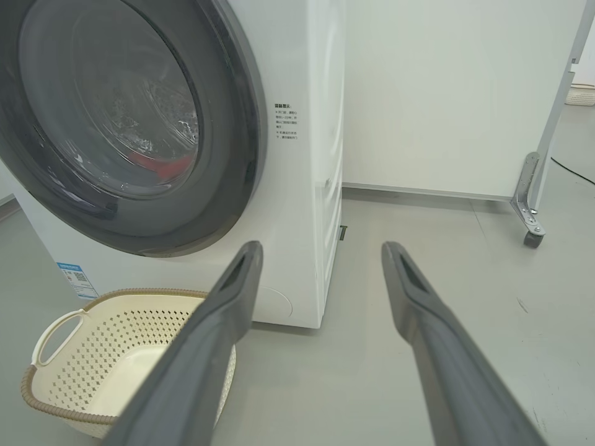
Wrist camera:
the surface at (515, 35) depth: 69.9 cm
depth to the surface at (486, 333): 60.4 cm
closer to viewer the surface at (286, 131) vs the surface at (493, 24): the surface at (286, 131)
